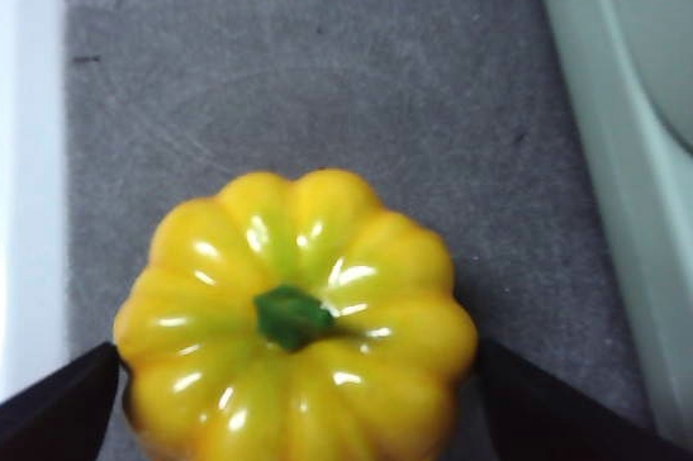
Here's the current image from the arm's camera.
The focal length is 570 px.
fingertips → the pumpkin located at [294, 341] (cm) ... 2.3
